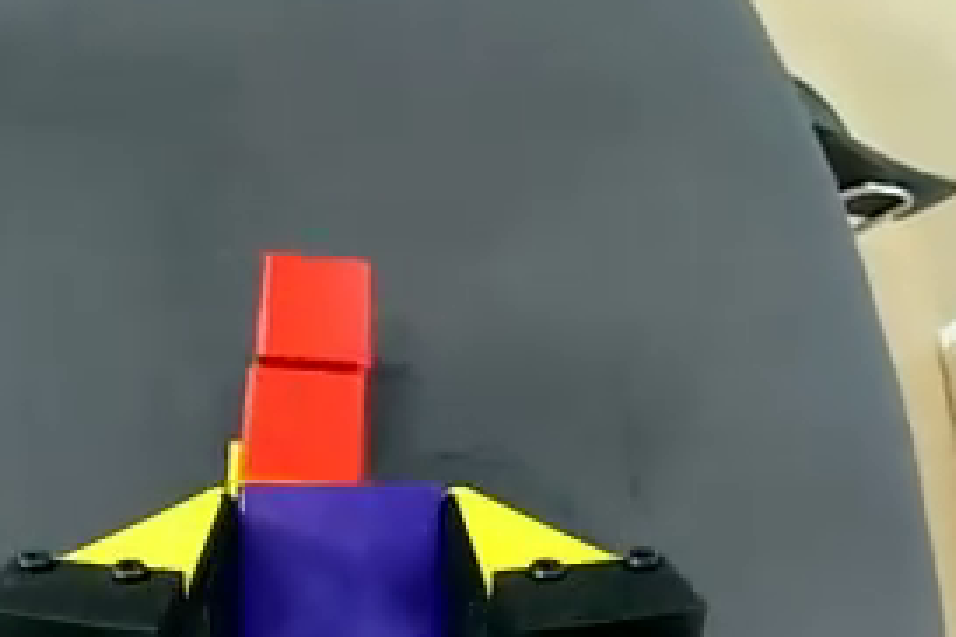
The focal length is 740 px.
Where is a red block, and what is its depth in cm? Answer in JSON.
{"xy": [316, 299], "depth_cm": 19.3}
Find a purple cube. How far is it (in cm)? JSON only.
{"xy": [337, 554], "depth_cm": 10.4}
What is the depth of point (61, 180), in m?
0.35
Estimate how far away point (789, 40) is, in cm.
175.2
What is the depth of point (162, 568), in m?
0.08
